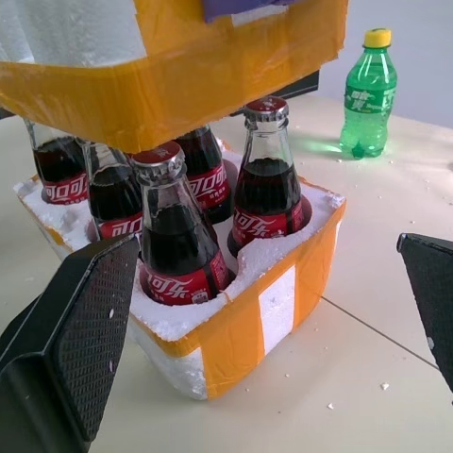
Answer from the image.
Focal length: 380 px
How wide is the green soda bottle, for grasping purposes? Report lengths in cm. A rough figure will do. Digits only.
6
Who is nearer to the camera, the red caps or the green soda bottle?
red caps
What size is the green soda bottle along its longest edge? Report lengths in cm. A rough figure will do. Digits only.
16
Measure how far the red caps and the green soda bottle are from each other. Report lengths in cm. A rough figure will do. Digits only.
31
